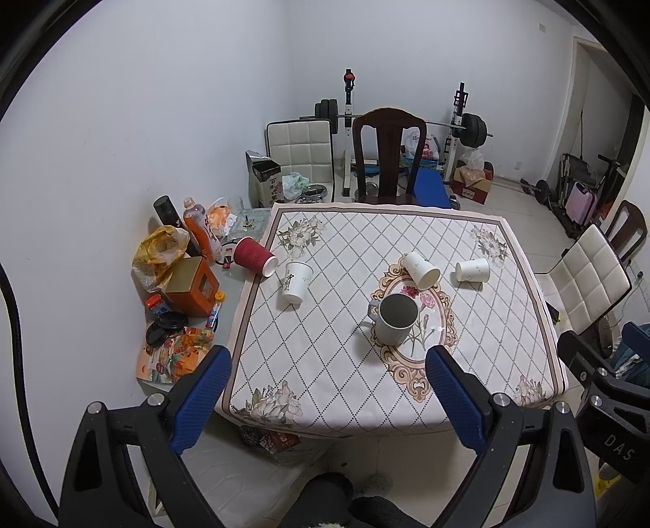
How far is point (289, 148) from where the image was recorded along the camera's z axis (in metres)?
1.407

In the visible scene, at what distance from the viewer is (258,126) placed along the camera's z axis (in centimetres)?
122.4

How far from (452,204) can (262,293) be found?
6.095 feet

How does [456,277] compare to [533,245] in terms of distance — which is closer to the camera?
[456,277]

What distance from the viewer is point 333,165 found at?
4.831 ft

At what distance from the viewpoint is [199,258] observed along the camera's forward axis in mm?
588

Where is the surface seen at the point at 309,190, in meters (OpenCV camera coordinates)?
(-0.100, -0.508, 1.443)

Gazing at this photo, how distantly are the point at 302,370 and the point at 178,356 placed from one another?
0.986 ft

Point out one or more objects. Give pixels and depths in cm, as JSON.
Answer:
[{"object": "grey mug", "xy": [395, 320], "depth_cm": 50.0}, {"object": "yellow bag", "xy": [161, 250], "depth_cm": 56.0}, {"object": "patterned tablecloth", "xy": [345, 366], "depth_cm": 51.8}, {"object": "red paper cup", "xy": [255, 256], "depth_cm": 65.0}, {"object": "dark wooden chair", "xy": [388, 154], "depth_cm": 126.4}, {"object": "orange box", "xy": [191, 286], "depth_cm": 53.5}]

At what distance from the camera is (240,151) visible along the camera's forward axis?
107.7 cm

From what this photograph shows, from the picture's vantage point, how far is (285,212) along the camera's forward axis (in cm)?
86.5

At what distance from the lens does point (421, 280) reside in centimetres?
59.1

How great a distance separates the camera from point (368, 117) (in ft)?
3.695

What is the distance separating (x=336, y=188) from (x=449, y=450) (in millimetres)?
2173

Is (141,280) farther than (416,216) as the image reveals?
No

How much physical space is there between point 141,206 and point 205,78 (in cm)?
56.5

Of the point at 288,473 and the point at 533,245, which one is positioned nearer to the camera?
the point at 288,473

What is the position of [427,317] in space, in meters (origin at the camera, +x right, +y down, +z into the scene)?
(0.251, 0.105, 0.578)
